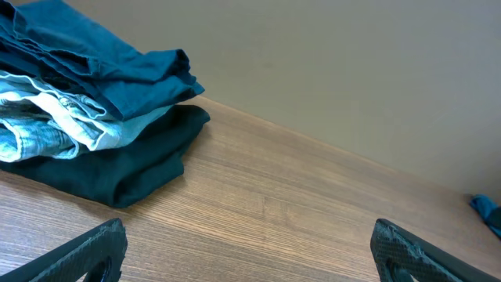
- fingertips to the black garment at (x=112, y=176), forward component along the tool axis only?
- around 6 in
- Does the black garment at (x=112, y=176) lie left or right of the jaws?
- left
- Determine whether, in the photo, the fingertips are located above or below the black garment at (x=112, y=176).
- below
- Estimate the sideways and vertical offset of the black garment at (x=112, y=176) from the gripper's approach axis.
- left: 5 in; down: 3 in
